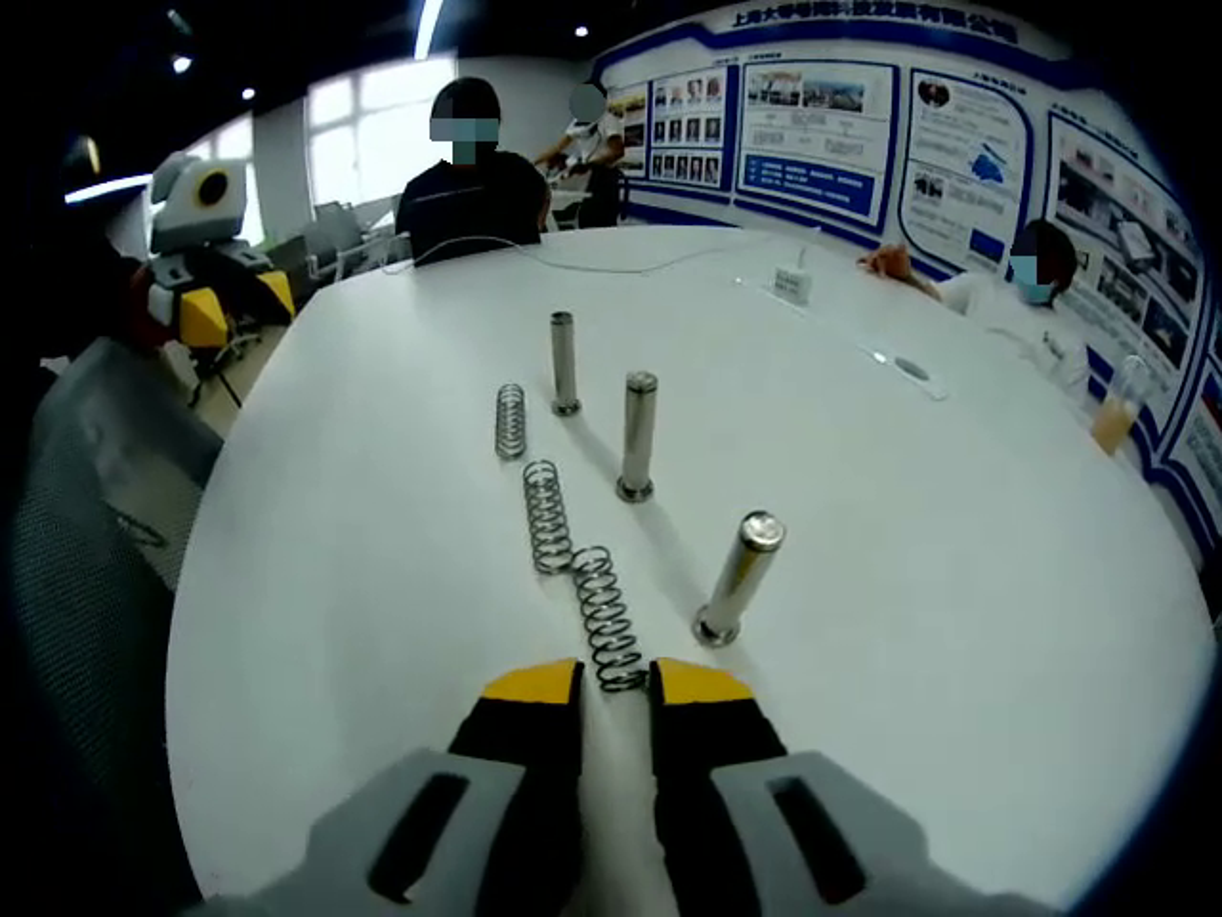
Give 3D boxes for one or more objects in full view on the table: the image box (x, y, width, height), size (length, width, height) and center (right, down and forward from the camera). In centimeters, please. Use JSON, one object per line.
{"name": "silver metal pin", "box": [693, 510, 92, 138], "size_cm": [1.5, 0.9, 5.9], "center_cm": [3.6, 3.9, 11.0]}

